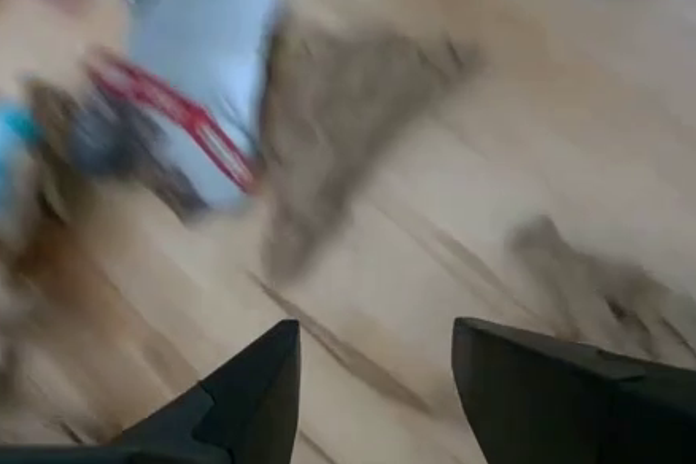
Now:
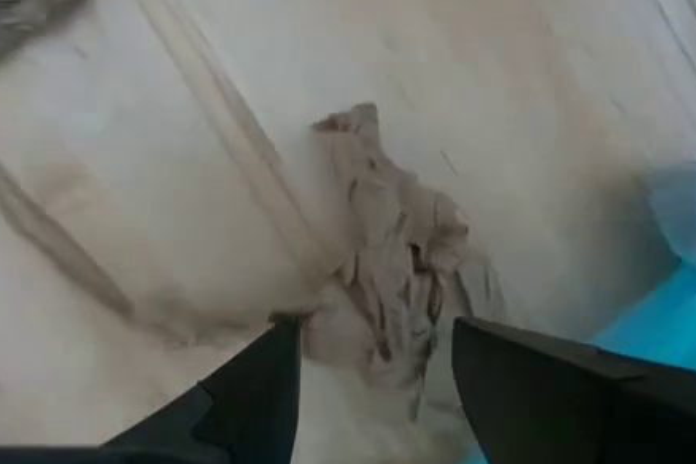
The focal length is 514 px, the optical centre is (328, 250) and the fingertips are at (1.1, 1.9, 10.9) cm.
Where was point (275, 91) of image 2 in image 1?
[478, 231]
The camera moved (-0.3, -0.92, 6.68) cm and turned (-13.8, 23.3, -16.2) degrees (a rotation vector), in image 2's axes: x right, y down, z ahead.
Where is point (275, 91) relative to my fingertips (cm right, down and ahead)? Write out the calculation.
Same point in image 1: (478, 231)
Lens distortion: small
With the camera's turn undone = (478, 231) rotated by (13.8, -23.3, 16.2) degrees = (285, 120)
Disparity in y = 120 - 91 = 29 px
Pixels from centre = 120 - 250 = -130 px
Depth = (focal length * move down - pixels from centre * move ahead) / disparity = (514 * (-0.92) - (-130) * 6.68) / 29 = (-472.88 - (-868.4)) / 29 = 395.52 / 29 = 13.6 cm
Right of the camera = (x - centre x) * depth / focal length = (275 - 328) * 13.6 / 514 = -1.4 cm
Down from the camera = (y - centre y) * depth / focal length = (91 - 250) * 13.6 / 514 = -4.2 cm
From the fingertips = (right, down, depth) - fingertips = (-1.4, -4.2, 13.6) - (1.1, 1.9, 10.9) = (-2.5, -6.1, 2.7) cm
Between the fingers? no
